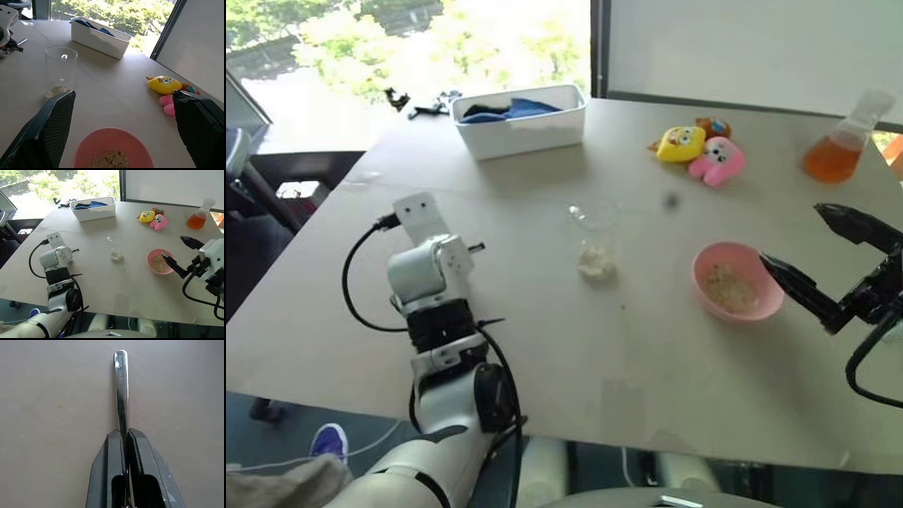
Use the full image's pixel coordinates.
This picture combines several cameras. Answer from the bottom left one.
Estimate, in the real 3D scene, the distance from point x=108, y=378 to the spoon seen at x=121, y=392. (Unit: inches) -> 0.8 inches.
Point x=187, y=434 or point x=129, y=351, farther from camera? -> Point x=129, y=351.
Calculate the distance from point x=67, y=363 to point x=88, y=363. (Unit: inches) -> 0.8 inches.
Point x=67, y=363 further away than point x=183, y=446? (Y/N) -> Y.
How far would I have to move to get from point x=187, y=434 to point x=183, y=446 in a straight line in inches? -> 0.4 inches.
